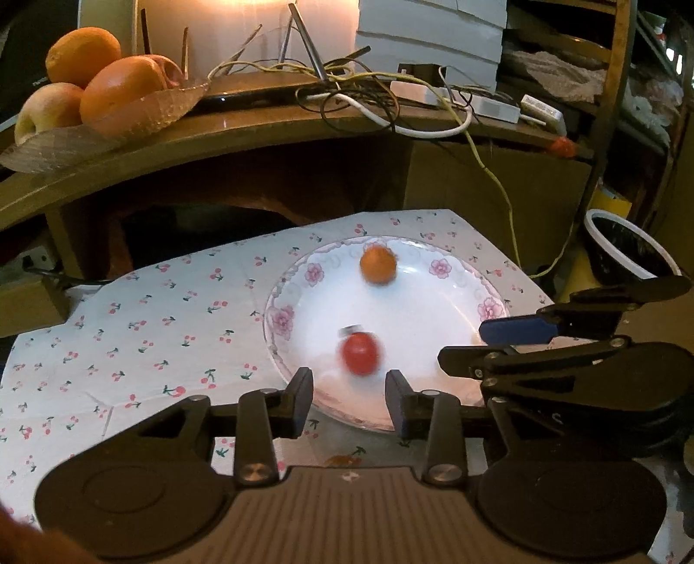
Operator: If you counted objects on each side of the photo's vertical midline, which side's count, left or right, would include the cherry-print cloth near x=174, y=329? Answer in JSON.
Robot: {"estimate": "left"}
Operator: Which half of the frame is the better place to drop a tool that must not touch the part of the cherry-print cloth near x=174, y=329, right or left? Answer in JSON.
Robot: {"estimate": "right"}
